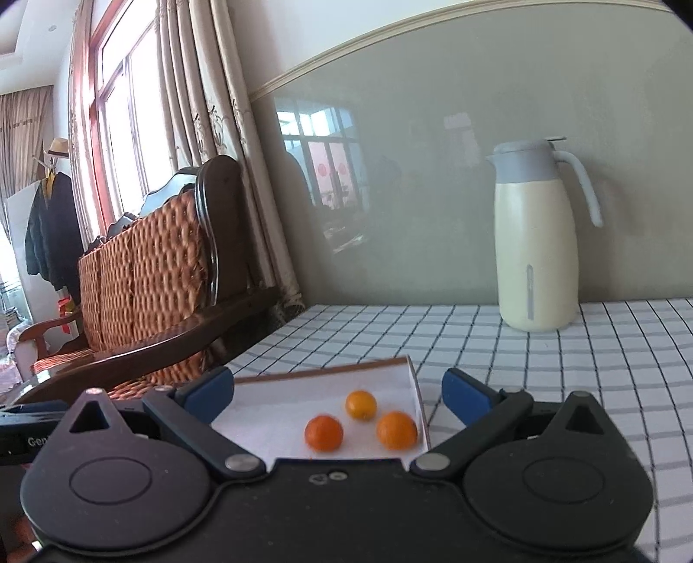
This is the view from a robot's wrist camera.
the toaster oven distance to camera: toaster oven not found
the checked cloth at [541, 359] z distance from camera: 0.35 m
pixel of the cream jug: [537, 242]
